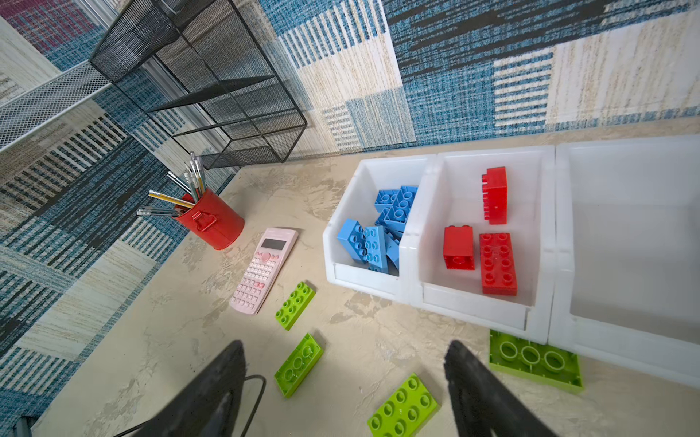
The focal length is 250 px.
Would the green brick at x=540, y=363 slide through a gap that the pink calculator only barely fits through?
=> yes
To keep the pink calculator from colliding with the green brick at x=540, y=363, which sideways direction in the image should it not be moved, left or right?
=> right
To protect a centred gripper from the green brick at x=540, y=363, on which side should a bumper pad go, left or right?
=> right
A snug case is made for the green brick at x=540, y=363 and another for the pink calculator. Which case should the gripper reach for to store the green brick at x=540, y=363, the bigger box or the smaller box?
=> the smaller box
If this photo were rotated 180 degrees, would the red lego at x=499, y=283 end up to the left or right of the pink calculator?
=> left
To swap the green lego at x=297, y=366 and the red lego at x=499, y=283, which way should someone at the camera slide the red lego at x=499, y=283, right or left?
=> left
